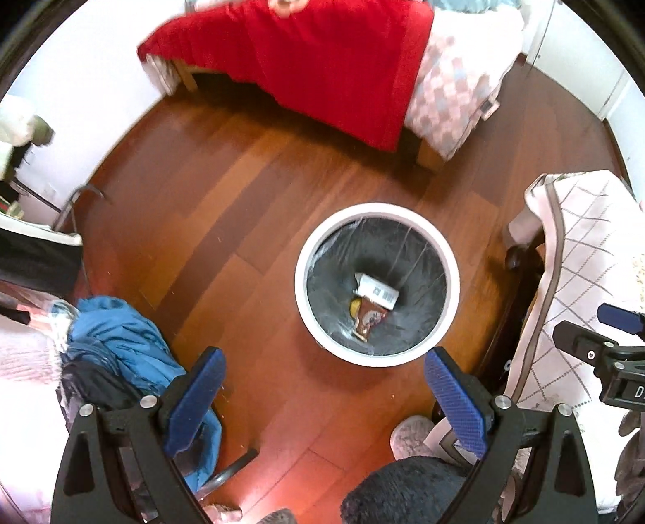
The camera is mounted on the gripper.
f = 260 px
Is the gap between the camera and the brown snack wrapper located at column 365, row 319 smaller than 100 centimetres? Yes or no?
Answer: Yes
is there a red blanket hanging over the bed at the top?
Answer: yes, a red blanket is draped over the side of the bed.
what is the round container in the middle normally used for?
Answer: it's normally used for holding trash until it's thrown out.
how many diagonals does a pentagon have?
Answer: a pentagon has five diagonals.
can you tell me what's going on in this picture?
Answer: it's a wide-angle view looking down at a bedroom with a wooden floor, a lined white bin with a bit of litter in it, a bed with a red cover, some piled clothes and blue-padded black grippers in front.
How far is the round white trash bin located at column 317, row 247 from where the picture was taken? Round it.
Answer: About 39 centimetres
I'd like to know the distance between the brown snack wrapper located at column 365, row 319 and the round white trash bin located at column 317, row 247. Round it.
Answer: About 23 centimetres
Tell me which of the white labelled packet located at column 378, row 291 and pixel column 276, row 139 sits nearer to the lens.
Answer: The white labelled packet located at column 378, row 291
